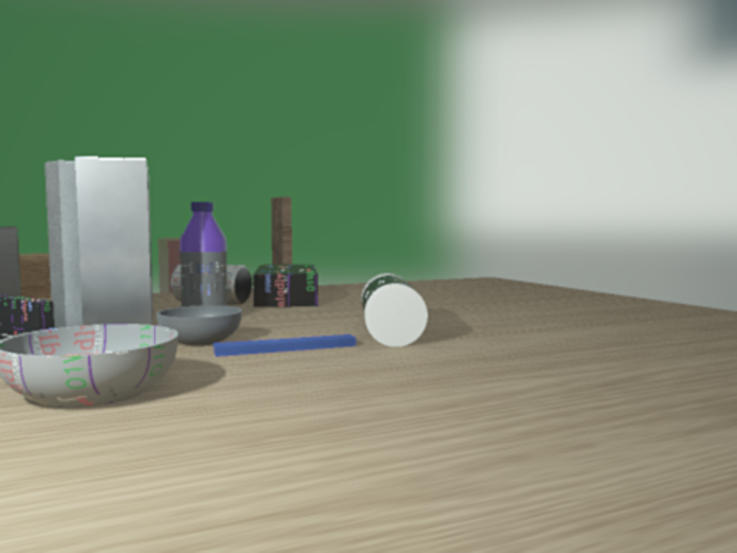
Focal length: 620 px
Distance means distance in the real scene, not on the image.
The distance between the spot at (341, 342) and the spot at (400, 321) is 6.9 cm.
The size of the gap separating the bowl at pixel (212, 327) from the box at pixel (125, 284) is 0.6 cm.
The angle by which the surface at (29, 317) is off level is 90 degrees.
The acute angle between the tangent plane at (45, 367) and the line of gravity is 5 degrees.
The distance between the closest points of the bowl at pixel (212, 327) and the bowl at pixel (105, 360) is 9.4 cm.
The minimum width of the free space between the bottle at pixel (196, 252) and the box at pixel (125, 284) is 5.4 cm.
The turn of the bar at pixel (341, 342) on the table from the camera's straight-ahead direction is 70 degrees.
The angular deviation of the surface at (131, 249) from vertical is 0 degrees.
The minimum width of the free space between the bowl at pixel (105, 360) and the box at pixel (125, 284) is 12.3 cm.
